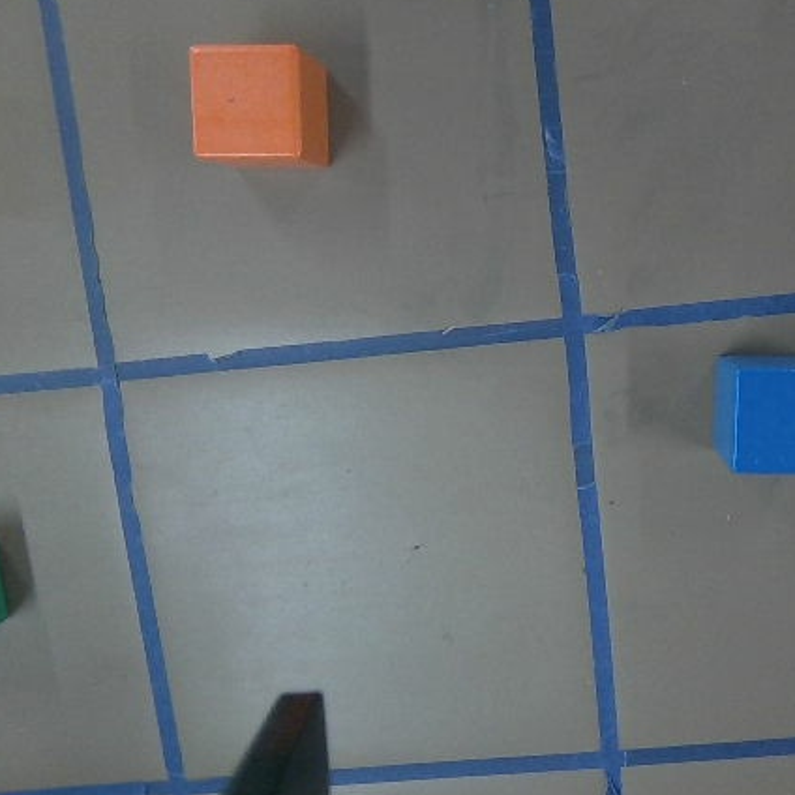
The in-plane displacement between the gripper axis and the blue block @ 777,405 amounts to 103 mm to the right and 25 mm up.
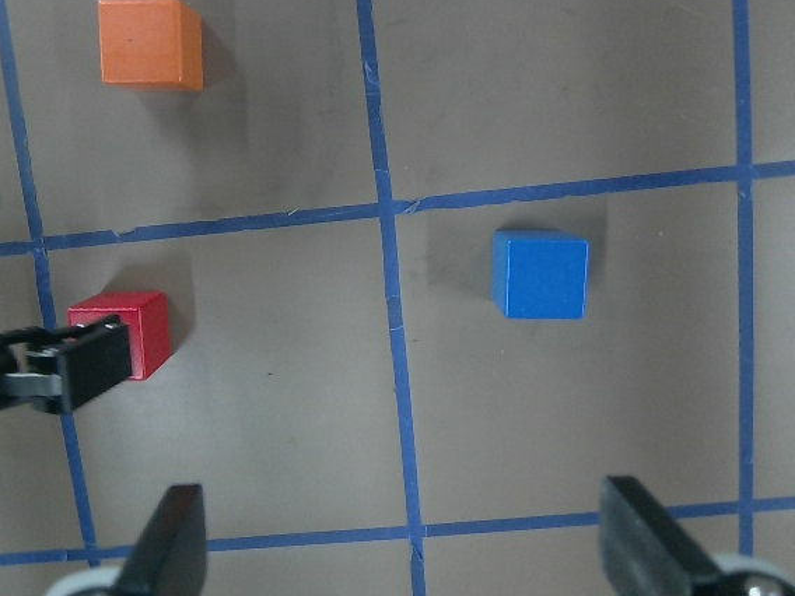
The in-plane displacement between the gripper axis and the blue block @ 538,263 amounts to 101 mm to the right and 30 mm up.
